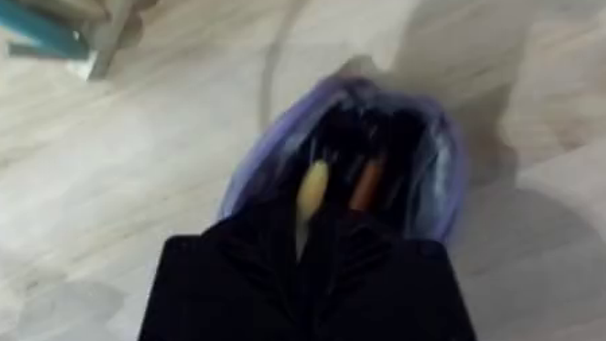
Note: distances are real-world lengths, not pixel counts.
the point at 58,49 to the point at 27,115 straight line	113 mm
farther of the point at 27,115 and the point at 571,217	the point at 27,115
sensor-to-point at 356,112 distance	240 mm
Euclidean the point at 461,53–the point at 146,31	181 mm
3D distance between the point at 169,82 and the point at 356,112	124 mm
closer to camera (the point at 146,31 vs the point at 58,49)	the point at 58,49
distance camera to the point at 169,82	298 mm
